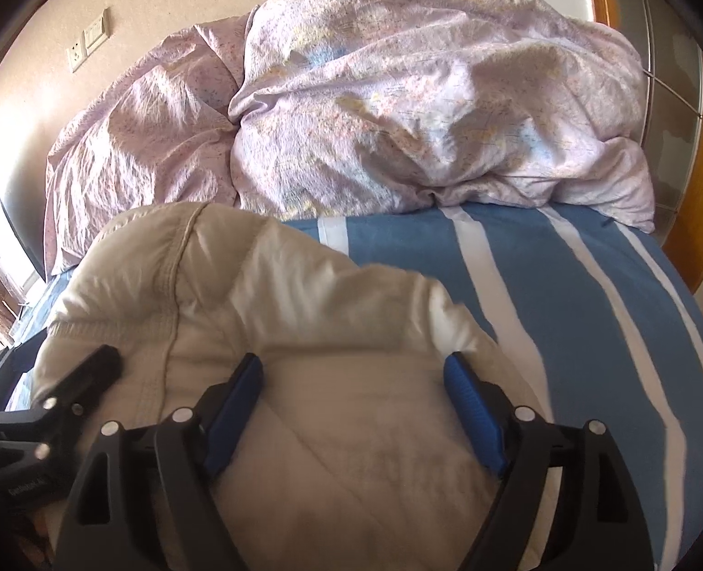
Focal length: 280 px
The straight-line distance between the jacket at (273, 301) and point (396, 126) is 0.21 m.
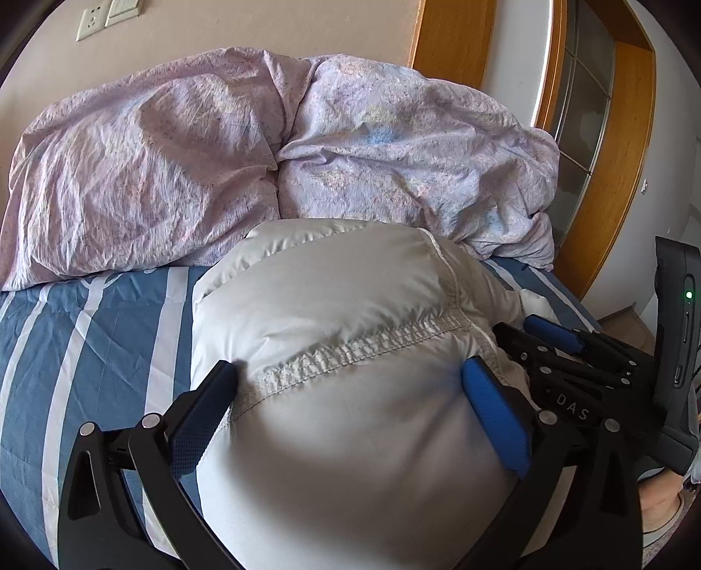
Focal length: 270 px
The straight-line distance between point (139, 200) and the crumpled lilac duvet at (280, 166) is 0.20 m.
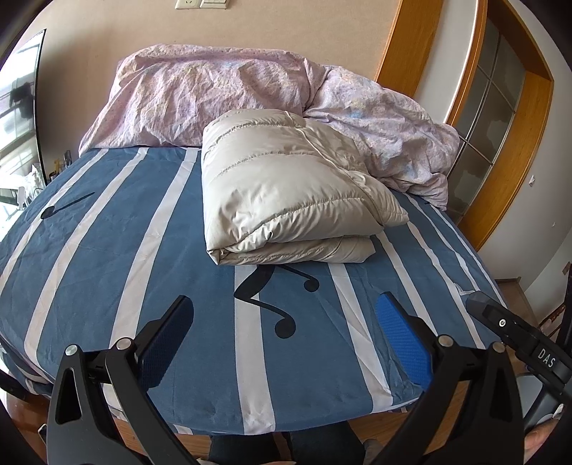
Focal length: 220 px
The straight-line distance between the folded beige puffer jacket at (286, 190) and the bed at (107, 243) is 0.25 m.
